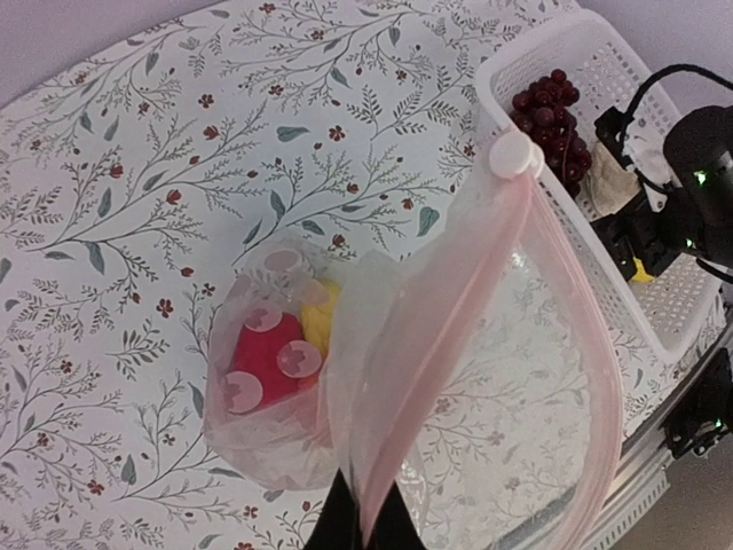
**Need to know: does aligning with the basket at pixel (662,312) require a leftward move of the jaws? True or false?**
False.

**Is the basket still farther away than 50 centimetres along the line the tool tip is pointing? True or false?**
False.

